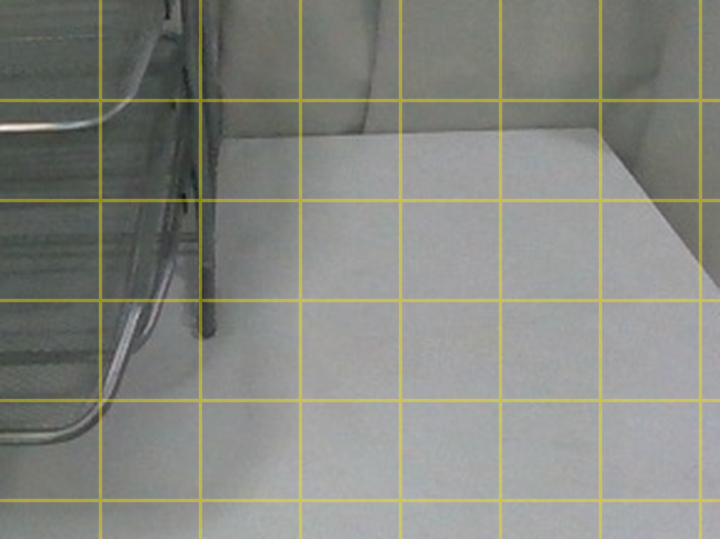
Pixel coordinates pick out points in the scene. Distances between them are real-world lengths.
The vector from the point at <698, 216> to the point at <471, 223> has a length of 19.4 cm.
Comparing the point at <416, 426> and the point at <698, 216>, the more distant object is the point at <698, 216>.
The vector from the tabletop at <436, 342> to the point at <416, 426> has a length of 7.3 cm.
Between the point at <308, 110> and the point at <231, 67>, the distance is 7.0 cm.
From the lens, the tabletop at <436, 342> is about 56.5 cm away.
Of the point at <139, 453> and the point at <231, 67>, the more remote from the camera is the point at <231, 67>.
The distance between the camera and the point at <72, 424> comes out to 34.3 cm.
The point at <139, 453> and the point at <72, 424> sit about 13.6 cm from each other.
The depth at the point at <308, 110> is 76.8 cm.
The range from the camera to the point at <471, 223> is 68.1 cm.
